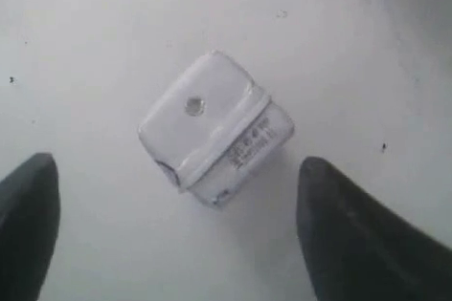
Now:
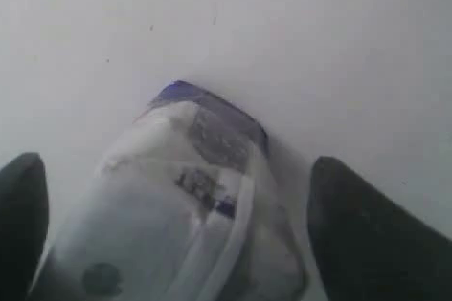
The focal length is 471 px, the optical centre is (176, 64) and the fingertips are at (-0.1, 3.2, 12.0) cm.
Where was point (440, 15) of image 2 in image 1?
[383, 71]
